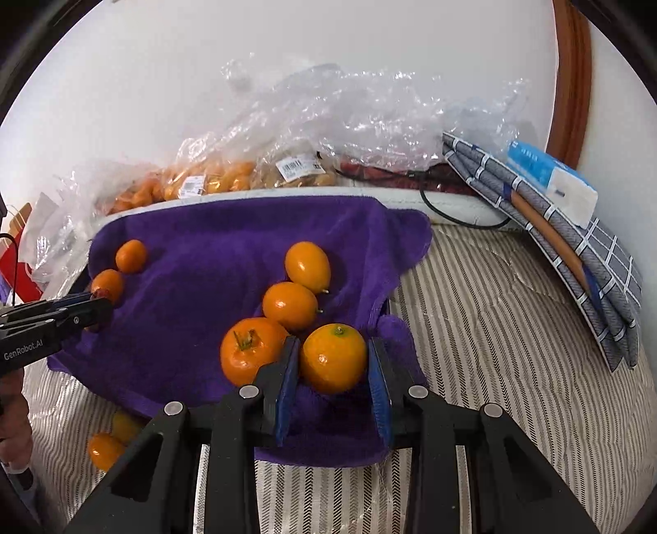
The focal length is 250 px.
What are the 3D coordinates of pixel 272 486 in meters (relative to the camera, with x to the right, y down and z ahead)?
(-0.034, 0.114, 0.102)

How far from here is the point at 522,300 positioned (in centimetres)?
17.9

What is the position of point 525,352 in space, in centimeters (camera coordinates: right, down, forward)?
(14.7, 5.5, 14.5)

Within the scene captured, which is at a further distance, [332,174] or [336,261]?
[332,174]

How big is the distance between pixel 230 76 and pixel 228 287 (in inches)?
13.40

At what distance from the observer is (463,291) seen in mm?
191

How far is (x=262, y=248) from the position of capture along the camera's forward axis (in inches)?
8.92

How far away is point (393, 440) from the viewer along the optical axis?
2.45 inches

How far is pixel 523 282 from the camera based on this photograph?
0.194m

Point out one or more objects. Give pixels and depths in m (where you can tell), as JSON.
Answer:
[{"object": "green stem", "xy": [247, 344], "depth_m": 0.116}, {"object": "round orange fruit", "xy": [334, 357], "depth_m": 0.101}, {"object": "folded checked cloth", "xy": [575, 255]}, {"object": "blue-and-white box", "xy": [554, 185]}]

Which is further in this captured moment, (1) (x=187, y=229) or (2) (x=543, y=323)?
(1) (x=187, y=229)

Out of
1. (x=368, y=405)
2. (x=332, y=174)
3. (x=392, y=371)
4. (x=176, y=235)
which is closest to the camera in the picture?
(x=392, y=371)

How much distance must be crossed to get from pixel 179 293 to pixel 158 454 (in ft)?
0.586

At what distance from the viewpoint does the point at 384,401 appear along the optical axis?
2.96 inches

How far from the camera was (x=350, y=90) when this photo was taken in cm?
26.9

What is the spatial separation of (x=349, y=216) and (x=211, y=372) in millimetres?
165

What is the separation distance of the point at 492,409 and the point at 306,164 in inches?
11.86

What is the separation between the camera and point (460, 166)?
234 millimetres
